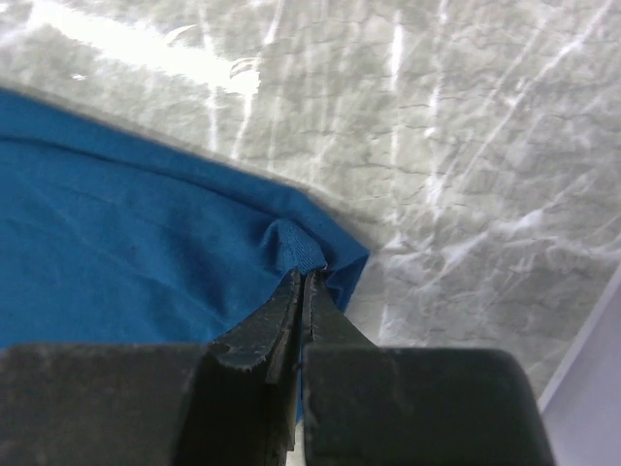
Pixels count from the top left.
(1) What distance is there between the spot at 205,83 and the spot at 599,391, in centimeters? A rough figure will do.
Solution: 21 centimeters.
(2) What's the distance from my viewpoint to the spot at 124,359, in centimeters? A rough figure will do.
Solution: 3 centimeters.
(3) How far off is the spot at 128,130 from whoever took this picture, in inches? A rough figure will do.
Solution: 6 inches.
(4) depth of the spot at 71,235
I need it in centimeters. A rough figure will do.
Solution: 18 centimeters.
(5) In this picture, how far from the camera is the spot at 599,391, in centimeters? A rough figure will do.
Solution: 17 centimeters.
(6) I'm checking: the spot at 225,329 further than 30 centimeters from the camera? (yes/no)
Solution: No.
